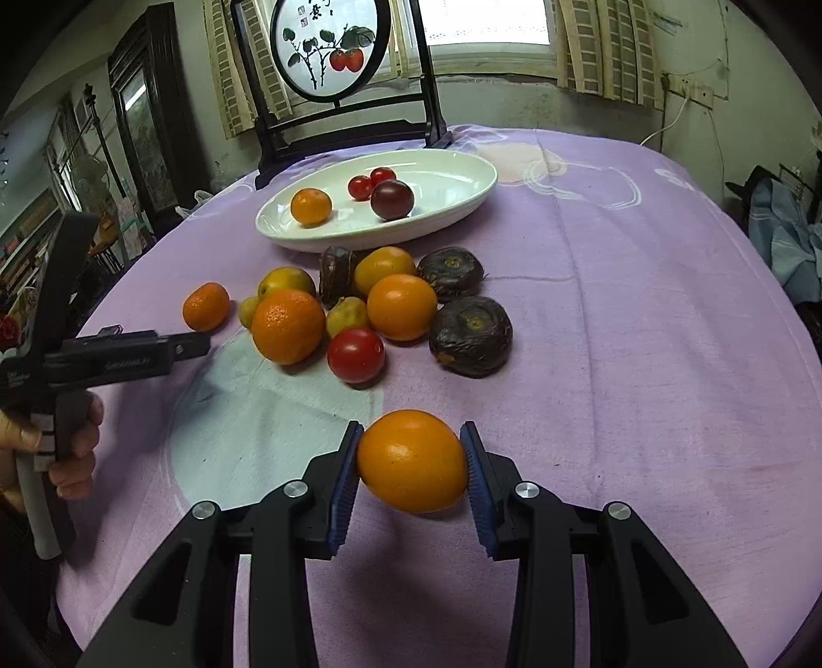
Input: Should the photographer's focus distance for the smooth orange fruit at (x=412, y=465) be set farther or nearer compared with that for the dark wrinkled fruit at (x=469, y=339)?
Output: Nearer.
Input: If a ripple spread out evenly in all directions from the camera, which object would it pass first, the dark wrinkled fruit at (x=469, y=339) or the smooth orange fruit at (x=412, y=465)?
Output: The smooth orange fruit.
